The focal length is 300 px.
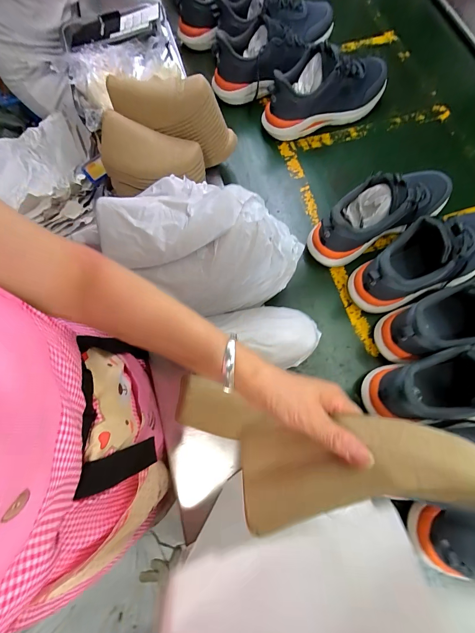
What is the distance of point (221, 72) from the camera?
29.62 inches

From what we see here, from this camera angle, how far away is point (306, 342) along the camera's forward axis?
1.545 ft

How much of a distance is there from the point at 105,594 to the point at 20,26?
1582 mm

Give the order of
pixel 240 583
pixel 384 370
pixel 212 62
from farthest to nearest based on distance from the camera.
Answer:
pixel 212 62 → pixel 384 370 → pixel 240 583

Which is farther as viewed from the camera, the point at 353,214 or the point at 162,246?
the point at 353,214

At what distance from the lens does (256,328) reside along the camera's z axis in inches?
18.83

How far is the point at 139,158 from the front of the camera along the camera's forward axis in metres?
0.561

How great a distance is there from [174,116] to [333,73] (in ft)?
1.220

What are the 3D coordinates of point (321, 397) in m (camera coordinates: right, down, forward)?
(0.077, 0.075, 0.273)

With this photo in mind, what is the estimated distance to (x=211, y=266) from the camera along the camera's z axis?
0.424m

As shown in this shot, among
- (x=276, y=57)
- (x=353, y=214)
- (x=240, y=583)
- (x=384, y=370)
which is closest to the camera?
(x=240, y=583)

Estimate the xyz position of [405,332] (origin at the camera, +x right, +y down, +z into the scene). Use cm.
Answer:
(26.9, 2.6, 47.5)

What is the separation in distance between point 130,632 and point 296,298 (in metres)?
0.995

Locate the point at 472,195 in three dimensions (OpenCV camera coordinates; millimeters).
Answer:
(556, -287, 703)

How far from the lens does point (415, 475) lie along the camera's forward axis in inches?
9.20

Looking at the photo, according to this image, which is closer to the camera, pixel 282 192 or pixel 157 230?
pixel 157 230

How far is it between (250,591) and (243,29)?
1.048 meters

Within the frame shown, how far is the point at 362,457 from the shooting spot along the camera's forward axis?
239 mm

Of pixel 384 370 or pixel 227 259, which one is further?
pixel 384 370

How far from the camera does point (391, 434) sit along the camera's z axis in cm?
24.5

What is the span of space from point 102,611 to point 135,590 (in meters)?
0.104

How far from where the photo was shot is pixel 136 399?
418 mm

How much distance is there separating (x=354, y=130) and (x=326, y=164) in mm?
124
